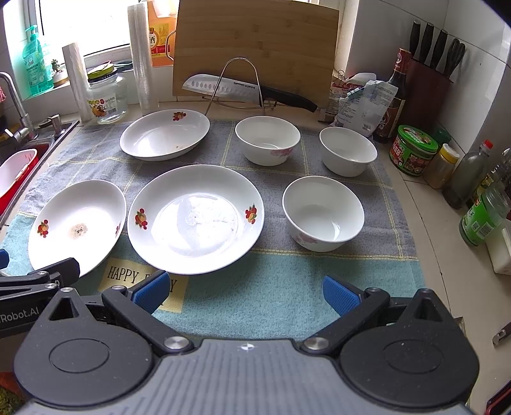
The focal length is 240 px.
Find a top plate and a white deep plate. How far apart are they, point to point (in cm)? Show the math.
Top plate: at (165, 134), depth ~ 46.0 cm
White deep plate: at (192, 221), depth ~ 32.6 cm
Gap across the image ~ 20.5 cm
Depth gap = 46.0 - 32.6 = 13.4 cm
Straight-line distance = sqrt(gap across the image**2 + depth gap**2) = sqrt(20.5**2 + 13.4**2) = 24.5 cm
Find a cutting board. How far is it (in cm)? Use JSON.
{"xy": [288, 38], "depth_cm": 39.6}
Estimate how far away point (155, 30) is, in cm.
42.1
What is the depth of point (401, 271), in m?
0.290
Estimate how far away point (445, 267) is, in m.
0.294
